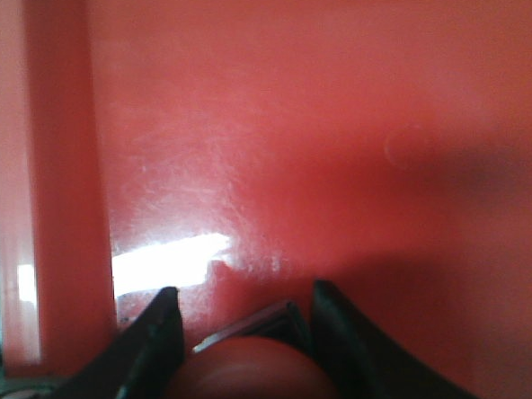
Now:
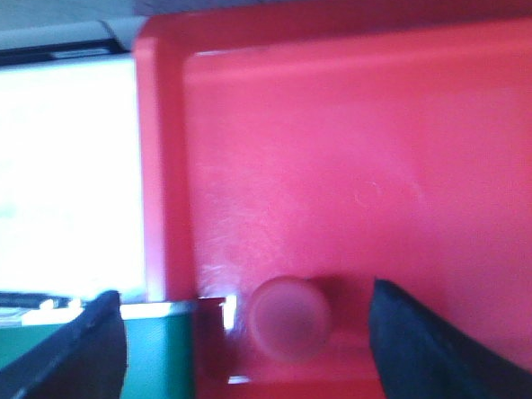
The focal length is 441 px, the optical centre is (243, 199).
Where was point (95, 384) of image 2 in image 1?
on the gripper
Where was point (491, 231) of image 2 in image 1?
out of view
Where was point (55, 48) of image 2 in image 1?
out of view
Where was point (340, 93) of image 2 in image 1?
out of view
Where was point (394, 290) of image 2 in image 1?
on the gripper
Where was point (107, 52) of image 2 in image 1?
out of view
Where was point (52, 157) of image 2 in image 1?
out of view
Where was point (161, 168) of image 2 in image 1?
[27, 113]
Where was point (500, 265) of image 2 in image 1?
out of view
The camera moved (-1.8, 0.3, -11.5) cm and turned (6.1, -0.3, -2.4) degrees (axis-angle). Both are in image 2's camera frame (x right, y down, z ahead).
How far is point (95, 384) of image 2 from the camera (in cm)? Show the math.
Same point in image 1: it moves with the camera, so can't triangulate
Estimated depth ≈ 9.4 cm
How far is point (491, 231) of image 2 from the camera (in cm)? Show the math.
Same point in image 1: out of view, so can't triangulate
Estimated depth ≈ 26.3 cm
